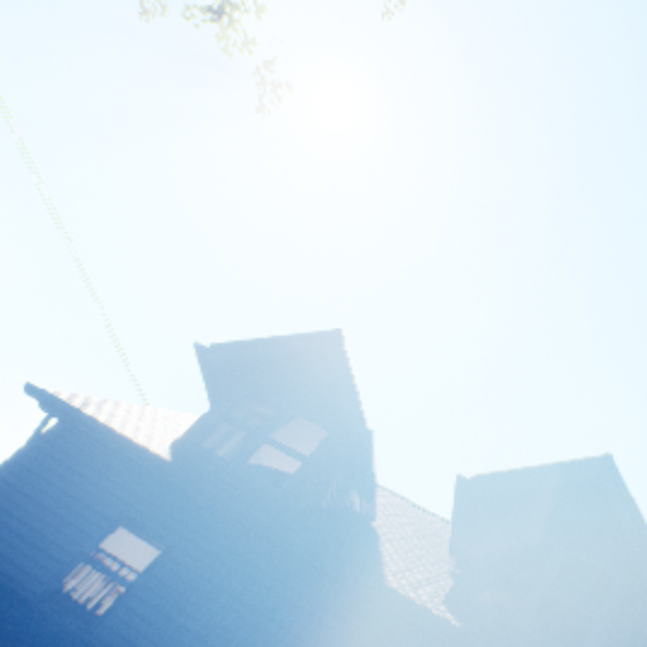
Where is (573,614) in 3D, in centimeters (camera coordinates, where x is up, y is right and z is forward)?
(-518, 440, 1260)

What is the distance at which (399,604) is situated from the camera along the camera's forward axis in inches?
376

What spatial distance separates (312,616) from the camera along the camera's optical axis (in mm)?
9956

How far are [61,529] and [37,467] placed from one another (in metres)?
1.29

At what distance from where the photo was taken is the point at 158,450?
476 inches

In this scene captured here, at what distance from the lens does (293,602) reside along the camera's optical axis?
10.1 metres

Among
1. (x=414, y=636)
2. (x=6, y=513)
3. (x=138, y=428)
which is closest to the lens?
(x=414, y=636)

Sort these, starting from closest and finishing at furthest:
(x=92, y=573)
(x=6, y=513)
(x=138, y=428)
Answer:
(x=6, y=513)
(x=138, y=428)
(x=92, y=573)

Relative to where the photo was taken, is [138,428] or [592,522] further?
[138,428]

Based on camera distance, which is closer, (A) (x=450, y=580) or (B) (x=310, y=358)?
(A) (x=450, y=580)

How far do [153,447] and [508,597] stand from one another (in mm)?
8392

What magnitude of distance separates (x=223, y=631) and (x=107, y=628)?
1.47m

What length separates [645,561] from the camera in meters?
9.70

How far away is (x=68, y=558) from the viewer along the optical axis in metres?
11.0

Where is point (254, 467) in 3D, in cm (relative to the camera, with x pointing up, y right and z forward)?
(-341, -145, 1791)

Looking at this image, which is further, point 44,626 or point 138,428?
point 138,428

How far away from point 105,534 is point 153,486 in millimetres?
956

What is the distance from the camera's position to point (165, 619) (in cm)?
1016

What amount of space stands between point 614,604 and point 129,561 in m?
9.48

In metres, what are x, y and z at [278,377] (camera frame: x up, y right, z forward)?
(-1.04, -0.67, 13.53)

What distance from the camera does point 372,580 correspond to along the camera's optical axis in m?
9.78

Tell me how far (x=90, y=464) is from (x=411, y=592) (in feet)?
17.3

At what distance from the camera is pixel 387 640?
9592 mm
